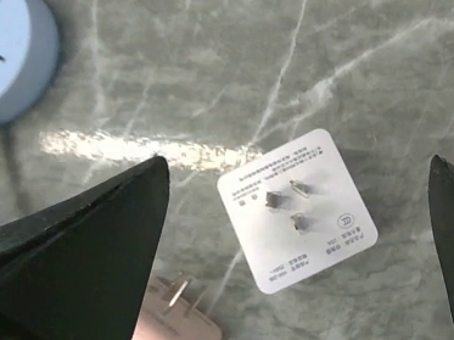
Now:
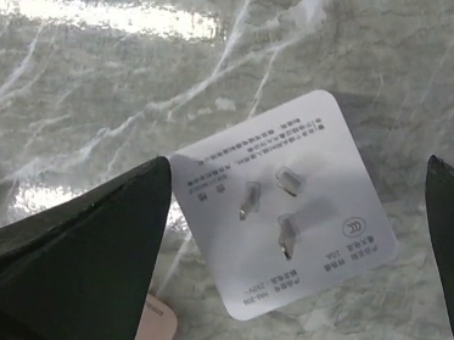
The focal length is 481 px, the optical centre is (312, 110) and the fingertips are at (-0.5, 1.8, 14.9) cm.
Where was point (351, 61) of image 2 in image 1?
[351, 126]
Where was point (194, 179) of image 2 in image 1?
[236, 191]
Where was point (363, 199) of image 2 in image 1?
[352, 202]
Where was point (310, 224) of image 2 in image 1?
[315, 220]
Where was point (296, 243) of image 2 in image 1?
[305, 233]
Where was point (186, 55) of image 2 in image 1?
[235, 127]
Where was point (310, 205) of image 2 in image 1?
[315, 206]
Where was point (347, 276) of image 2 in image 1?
[342, 257]
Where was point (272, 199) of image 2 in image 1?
[289, 203]
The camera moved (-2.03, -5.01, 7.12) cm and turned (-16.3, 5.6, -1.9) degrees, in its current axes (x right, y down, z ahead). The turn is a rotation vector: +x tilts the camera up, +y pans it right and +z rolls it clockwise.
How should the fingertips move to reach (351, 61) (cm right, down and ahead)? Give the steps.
Match in image 1: (351, 126)
Lens distortion: small
With the camera's turn undone = (351, 126) rotated by (16.3, -5.6, 1.9) degrees = (306, -13)
Disparity in y = -13 - 61 = -74 px
Pixels from centre = -13 - 110 = -123 px
Depth = (focal length * move down - pixels from centre * move ahead) / disparity = (481 * (-5.01) - (-123) * 7.12) / (-74) = (-2409.81 - (-875.76)) / (-74) = -1534.05 / (-74) = 20.7 cm
Right of the camera = (x - centre x) * depth / focal length = (351 - 312) * 20.7 / 481 = 1.7 cm
Down from the camera = (y - centre y) * depth / focal length = (61 - 110) * 20.7 / 481 = -2.1 cm
Offset = (right, down, depth) - fingertips = (1.7, -2.1, 20.7) - (-0.5, 1.8, 14.9) = (2.2, -3.9, 5.8) cm
Between the fingers? no
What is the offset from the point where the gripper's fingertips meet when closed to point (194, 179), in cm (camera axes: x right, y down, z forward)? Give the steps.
Match in image 1: (236, 191)
Lens distortion: small
With the camera's turn undone = (236, 191) rotated by (16.3, -5.6, 1.9) degrees = (187, 50)
Disparity in y = 50 - 179 = -129 px
Pixels from centre = 50 - 110 = -60 px
Depth = (focal length * move down - pixels from centre * move ahead) / disparity = (481 * (-5.01) - (-60) * 7.12) / (-129) = (-2409.81 - (-427.2)) / (-129) = -1982.61 / (-129) = 15.4 cm
Right of the camera = (x - centre x) * depth / focal length = (194 - 312) * 15.4 / 481 = -3.8 cm
Down from the camera = (y - centre y) * depth / focal length = (179 - 110) * 15.4 / 481 = 2.2 cm
Offset = (right, down, depth) - fingertips = (-3.8, 2.2, 15.4) - (-0.5, 1.8, 14.9) = (-3.3, 0.4, 0.5) cm
Between the fingers? maybe
